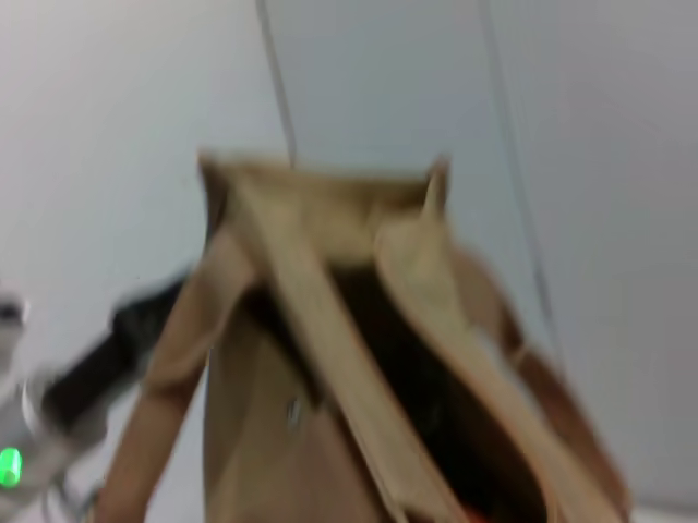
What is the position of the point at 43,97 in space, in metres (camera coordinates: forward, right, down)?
(0.768, -0.361, -0.191)

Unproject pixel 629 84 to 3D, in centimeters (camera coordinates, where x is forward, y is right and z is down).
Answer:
(52.1, 21.3, -14.0)

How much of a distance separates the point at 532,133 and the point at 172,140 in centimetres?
46.6

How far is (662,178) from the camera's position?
1.688 ft

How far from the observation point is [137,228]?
31.88 inches

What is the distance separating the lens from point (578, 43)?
54.5 cm

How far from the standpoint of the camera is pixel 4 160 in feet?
2.435

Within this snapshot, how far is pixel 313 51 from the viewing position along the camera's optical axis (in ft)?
2.737

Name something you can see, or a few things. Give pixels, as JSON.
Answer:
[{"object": "open bag", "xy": [360, 327]}]

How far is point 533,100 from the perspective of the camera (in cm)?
58.5

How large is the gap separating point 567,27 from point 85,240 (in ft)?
1.859

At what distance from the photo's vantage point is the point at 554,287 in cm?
60.1

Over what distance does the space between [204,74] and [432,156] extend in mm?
358

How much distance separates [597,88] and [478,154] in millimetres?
134

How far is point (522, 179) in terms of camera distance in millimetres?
608

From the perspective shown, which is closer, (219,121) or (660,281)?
(660,281)

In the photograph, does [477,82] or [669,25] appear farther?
[477,82]
